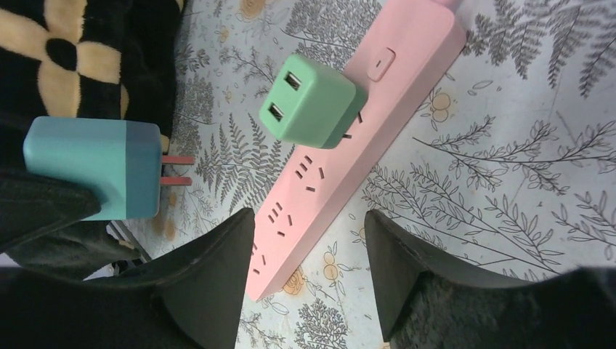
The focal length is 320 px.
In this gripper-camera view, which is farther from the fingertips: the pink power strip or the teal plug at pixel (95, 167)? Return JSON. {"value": "teal plug"}
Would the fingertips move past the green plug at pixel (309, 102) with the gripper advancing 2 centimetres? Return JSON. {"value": false}
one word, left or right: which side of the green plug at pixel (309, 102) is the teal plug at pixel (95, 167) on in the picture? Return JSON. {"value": "left"}
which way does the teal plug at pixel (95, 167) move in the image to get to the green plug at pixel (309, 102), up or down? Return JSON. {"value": "up"}
